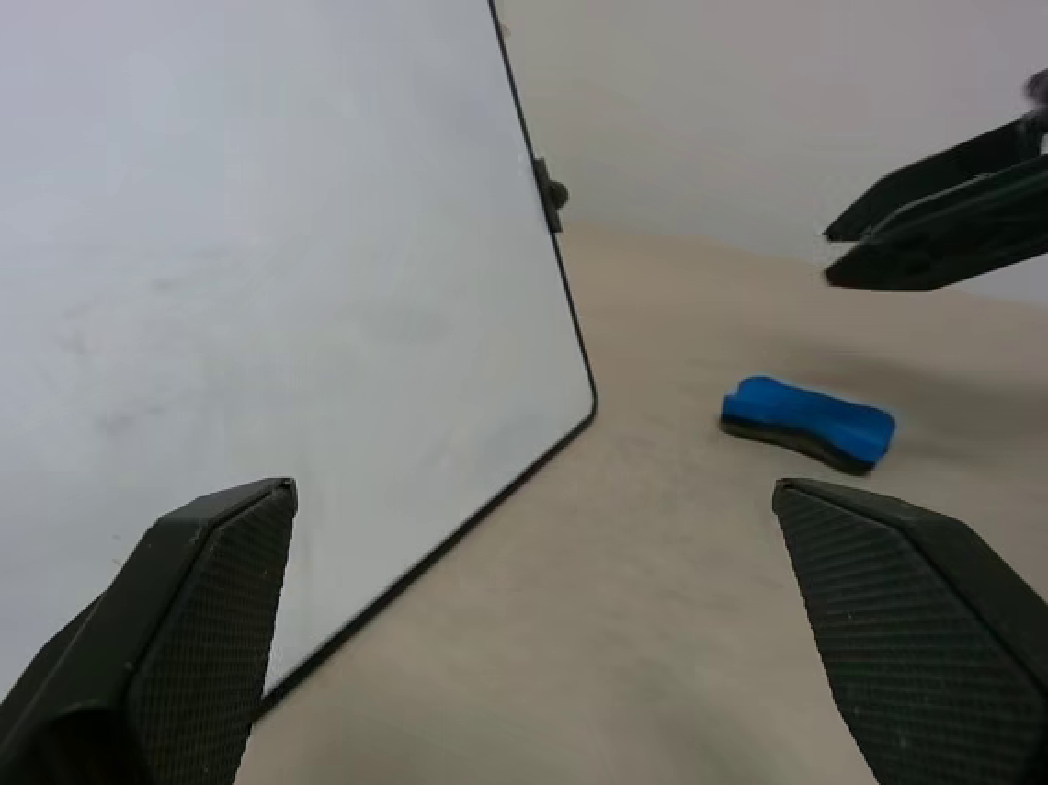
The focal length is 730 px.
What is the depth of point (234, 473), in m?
0.182
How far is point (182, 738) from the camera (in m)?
0.066
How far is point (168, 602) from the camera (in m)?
0.066
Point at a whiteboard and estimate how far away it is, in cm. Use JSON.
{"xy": [201, 274], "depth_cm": 18.0}
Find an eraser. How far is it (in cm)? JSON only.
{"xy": [806, 420], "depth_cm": 31.7}
